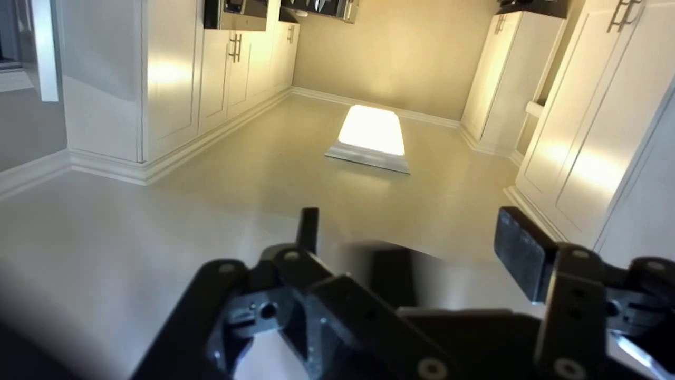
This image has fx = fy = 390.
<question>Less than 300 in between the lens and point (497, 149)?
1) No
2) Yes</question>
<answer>2</answer>
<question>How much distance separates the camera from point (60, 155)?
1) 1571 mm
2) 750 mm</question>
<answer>1</answer>
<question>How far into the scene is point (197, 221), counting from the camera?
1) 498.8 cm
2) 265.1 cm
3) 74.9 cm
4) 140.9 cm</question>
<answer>4</answer>
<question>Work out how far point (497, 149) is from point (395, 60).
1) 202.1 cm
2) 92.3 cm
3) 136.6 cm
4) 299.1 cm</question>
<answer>3</answer>
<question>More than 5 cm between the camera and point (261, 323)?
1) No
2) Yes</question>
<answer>2</answer>
